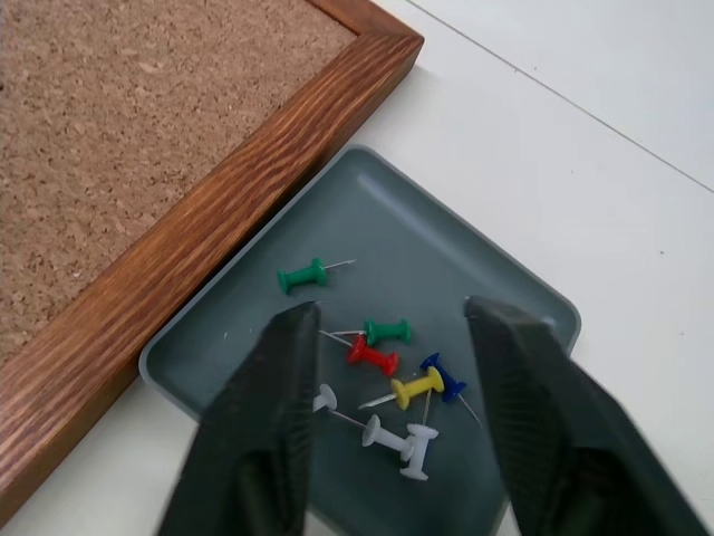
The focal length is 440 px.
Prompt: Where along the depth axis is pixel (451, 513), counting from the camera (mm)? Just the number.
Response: 119

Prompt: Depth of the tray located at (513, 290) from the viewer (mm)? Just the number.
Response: 150

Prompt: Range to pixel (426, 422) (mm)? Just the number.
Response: 128

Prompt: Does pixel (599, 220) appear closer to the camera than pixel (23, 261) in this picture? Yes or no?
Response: No.

